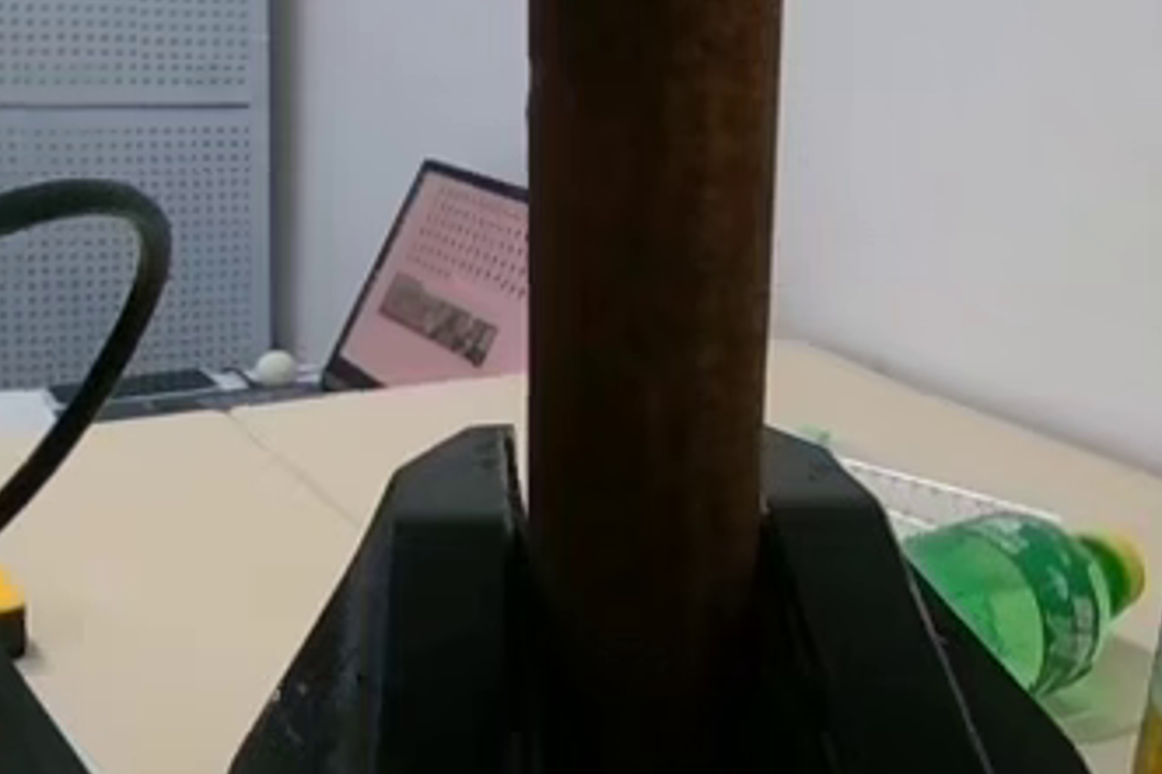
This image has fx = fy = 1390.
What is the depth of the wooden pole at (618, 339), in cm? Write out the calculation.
Physical size ~ 1.1 cm
Endpoints: (533, 339), (764, 339)
Apparent size = 764 - 533 = 231 px
Distance from the camera = focal length * physical size / apparent size = 1390 * 1.1 / 231 = 6.6 cm
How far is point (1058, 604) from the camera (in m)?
0.432
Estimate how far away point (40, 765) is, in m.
0.172
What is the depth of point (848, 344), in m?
0.851
